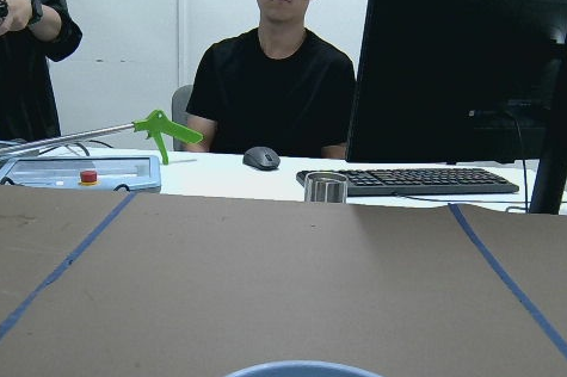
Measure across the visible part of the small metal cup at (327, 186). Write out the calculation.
Actual size ≈ 5.8 cm
Opposite edges: (303, 186), (347, 187)
Apparent size = √((347 − 303)² + (187 − 186)²) = 44 px
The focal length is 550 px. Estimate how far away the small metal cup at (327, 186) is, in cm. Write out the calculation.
Depth = focal length × actual size / apparent size = 550 × 5.8 / 44 = 72.5 cm
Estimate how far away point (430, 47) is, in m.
0.707
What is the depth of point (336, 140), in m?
1.527
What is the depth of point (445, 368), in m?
0.370
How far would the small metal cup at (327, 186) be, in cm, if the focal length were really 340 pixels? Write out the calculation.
Depth = focal length × actual size / apparent size = 340 × 5.8 / 44 = 44.8 cm
